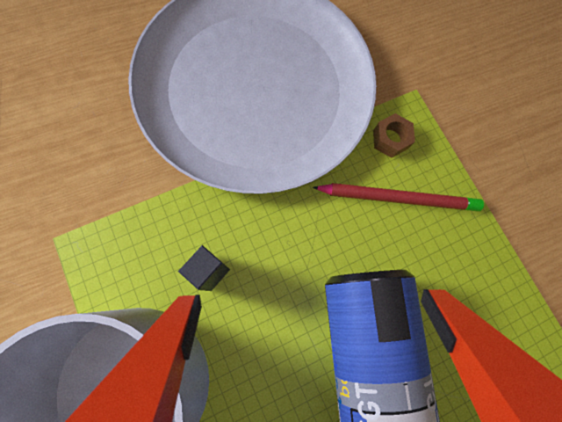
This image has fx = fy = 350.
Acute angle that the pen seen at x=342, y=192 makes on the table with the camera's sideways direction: 5°
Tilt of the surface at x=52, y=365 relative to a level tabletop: 90°
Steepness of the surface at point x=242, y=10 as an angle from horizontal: 21°
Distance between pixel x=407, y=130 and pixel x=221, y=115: 5 inches
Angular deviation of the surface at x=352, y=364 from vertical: 40°
